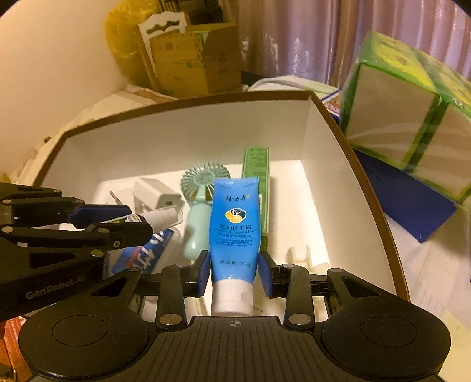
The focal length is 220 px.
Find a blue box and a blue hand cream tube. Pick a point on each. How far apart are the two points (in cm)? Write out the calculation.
Blue box: at (416, 206), depth ≈ 19.9 cm
Blue hand cream tube: at (234, 223), depth ≈ 15.9 cm
Offset in the image plane ≈ 21.8 cm
Depth offset = 19.9 − 15.9 = 4.0 cm
Total distance = √(offset in the image plane² + depth offset²) = √(21.8² + 4.0²) = 22.2 cm
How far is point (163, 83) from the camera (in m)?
1.064
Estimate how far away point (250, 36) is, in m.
1.254
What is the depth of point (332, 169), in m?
0.204
